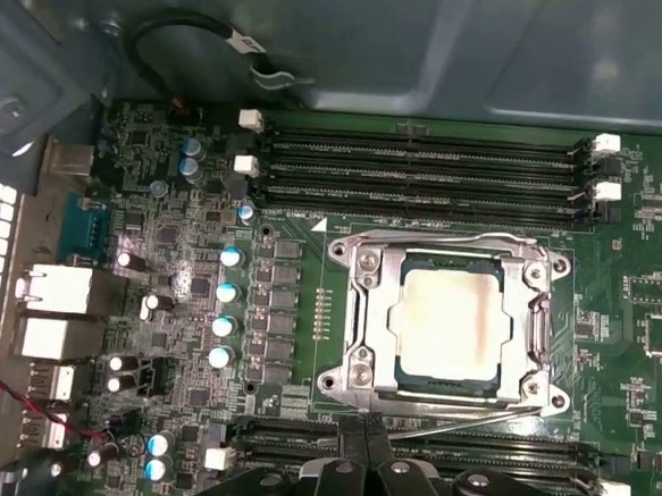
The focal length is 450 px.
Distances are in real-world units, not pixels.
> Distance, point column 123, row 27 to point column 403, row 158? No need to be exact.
My estimate is 0.12 m.
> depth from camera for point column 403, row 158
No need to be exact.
0.20 m.
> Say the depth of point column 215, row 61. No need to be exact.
I'd estimate 0.18 m.
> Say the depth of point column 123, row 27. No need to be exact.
0.16 m.
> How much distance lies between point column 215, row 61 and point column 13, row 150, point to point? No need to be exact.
They're about 0.08 m apart.
